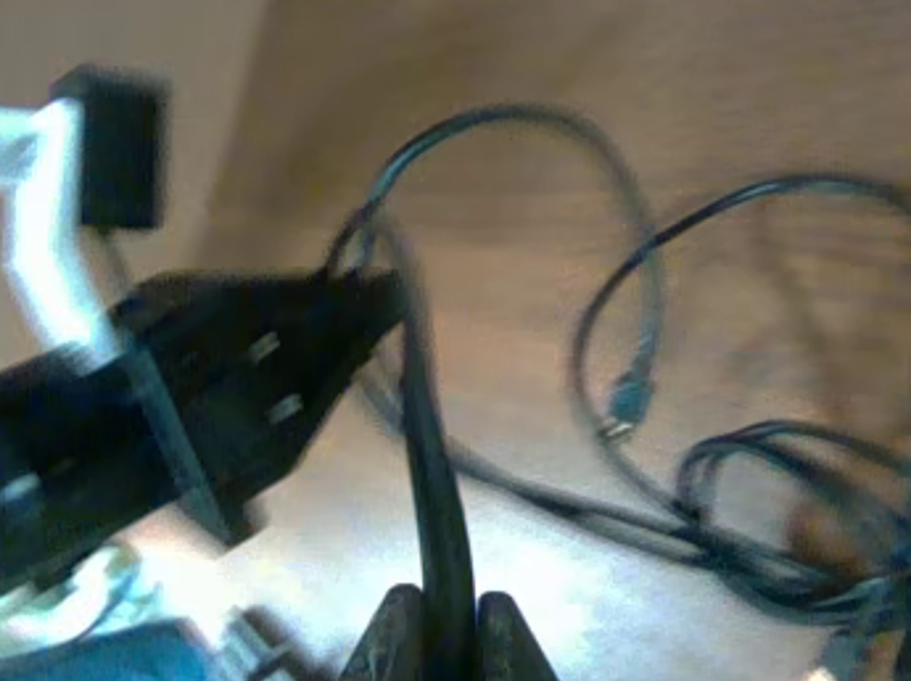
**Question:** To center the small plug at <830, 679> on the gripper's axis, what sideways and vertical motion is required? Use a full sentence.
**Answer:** For the TCP to aim directly at the small plug at <830, 679>, the required in-plane correction is 0.138 metres right and 0.186 metres down.

